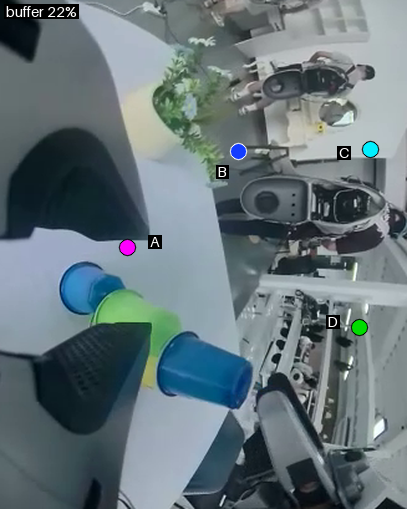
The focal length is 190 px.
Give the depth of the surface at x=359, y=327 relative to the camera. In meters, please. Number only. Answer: 1.92
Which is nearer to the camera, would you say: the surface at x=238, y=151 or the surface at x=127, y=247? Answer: surface at x=127, y=247
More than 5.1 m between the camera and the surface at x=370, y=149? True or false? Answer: False.
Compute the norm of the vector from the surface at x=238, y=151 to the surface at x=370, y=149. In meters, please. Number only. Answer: 2.24
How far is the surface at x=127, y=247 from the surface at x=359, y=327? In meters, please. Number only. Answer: 2.95
